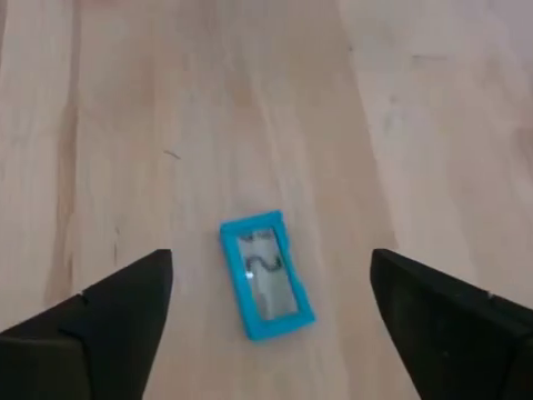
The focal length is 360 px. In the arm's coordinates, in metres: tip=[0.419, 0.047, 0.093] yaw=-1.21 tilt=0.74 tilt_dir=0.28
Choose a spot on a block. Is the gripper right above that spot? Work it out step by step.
Block: pixel (264, 276)
Going straight down, the gripper lands at: (243, 295)
Offset right in the picture ~ 0.013 m
Offset up in the picture ~ 0.011 m
Picture right, in the arm's axes = (cos(yaw), sin(yaw)) = (cos(-1.21), sin(-1.21)) = (0.353, -0.936)
Picture up, in the arm's axes = (-sin(yaw), cos(yaw)) = (0.936, 0.353)
Move = offset right * picture right + offset up * picture up = 0.013 * (0.353, -0.936) + 0.011 * (0.936, 0.353) = (0.015, -0.008) m
Target = tip + move = (0.419, 0.047) + (0.015, -0.008) = (0.434, 0.039) m
Length of the move = sqrt(0.015**2 + (-0.008)**2) = 0.017 m
Lined up (within 0.02 m)? 0.017 < 0.02, so yes
